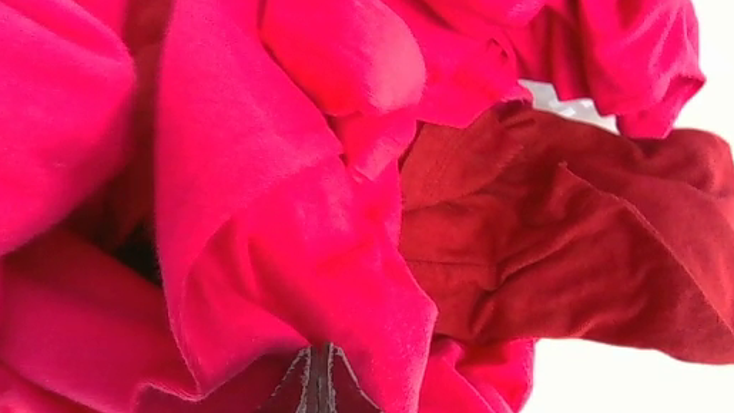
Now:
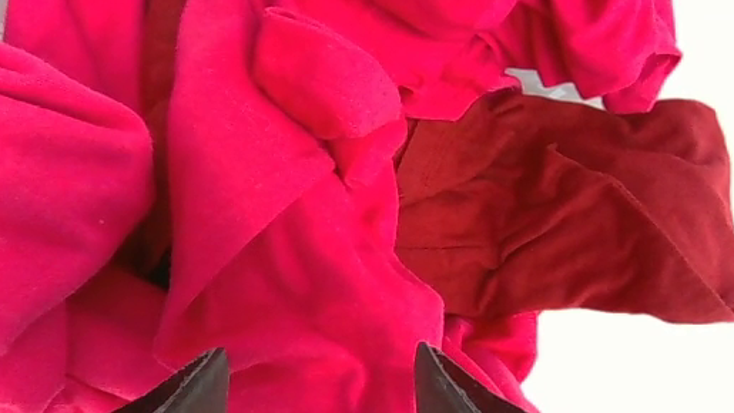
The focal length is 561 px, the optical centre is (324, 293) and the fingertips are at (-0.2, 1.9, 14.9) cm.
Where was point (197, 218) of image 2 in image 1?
[187, 180]
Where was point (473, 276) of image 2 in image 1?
[469, 297]
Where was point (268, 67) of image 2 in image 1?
[280, 22]
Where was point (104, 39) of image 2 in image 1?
out of view
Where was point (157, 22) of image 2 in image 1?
out of view
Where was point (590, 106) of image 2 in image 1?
[603, 127]
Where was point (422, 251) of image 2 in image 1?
[418, 264]
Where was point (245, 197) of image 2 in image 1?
[242, 162]
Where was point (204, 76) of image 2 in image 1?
[206, 18]
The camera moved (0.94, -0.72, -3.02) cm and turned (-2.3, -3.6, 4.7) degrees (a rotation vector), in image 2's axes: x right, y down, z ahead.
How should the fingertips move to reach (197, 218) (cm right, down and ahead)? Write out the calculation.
Same point in image 1: (187, 180)
Lens distortion: small
Corrected for the turn = (187, 180) rotated by (2.3, 3.6, -4.7) degrees = (213, 168)
Shift in y = 168 - 218 = -50 px
Pixels from centre = 168 - 293 = -125 px
Depth = (focal length * move down - pixels from centre * move ahead) / shift = (561 * (-0.72) - (-125) * (-3.02)) / (-50) = (-403.92 - 377.5) / (-50) = -781.42 / (-50) = 15.6 cm
Right of the camera = (x - centre x) * depth / focal length = (197 - 324) * 15.6 / 561 = -3.5 cm
Down from the camera = (y - centre y) * depth / focal length = (218 - 293) * 15.6 / 561 = -2.1 cm
From the fingertips = (right, down, depth) - fingertips = (-3.5, -2.1, 15.6) - (-0.2, 1.9, 14.9) = (-3.3, -4.0, 0.7) cm
Between the fingers? no
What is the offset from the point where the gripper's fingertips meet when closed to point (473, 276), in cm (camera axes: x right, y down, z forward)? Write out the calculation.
Same point in image 1: (469, 297)
Lens distortion: small
Corrected for the turn = (469, 297) rotated by (2.3, 3.6, -4.7) degrees = (506, 261)
Shift in x = 506 - 473 = 33 px
Pixels from centre = 506 - 324 = 182 px
Depth = (focal length * move right - pixels from centre * move ahead) / shift = (561 * 0.94 - 182 * (-3.02)) / 33 = (527.34 - (-549.64)) / 33 = 1076.98 / 33 = 32.6 cm
Right of the camera = (x - centre x) * depth / focal length = (473 - 324) * 32.6 / 561 = 8.7 cm
Down from the camera = (y - centre y) * depth / focal length = (276 - 293) * 32.6 / 561 = -1.0 cm
From the fingertips = (right, down, depth) - fingertips = (8.7, -1.0, 32.6) - (-0.2, 1.9, 14.9) = (8.9, -2.9, 17.7) cm
Between the fingers? no
